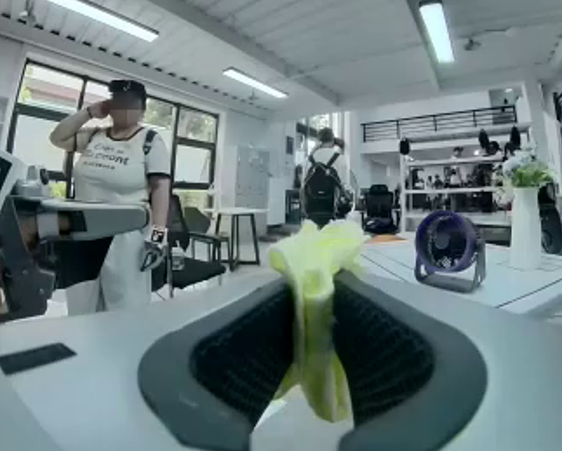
Relative to the white desk near <548, 282>, how far back does pixel <312, 33> sit? Report lengths in meters.
2.03 metres
how far away is the fan near <449, 242> from the camera in this shot
Report lengths in meters.
0.56 metres
From this vantage point, how far off is pixel <404, 70>? Report lengths in meters.
3.17 metres
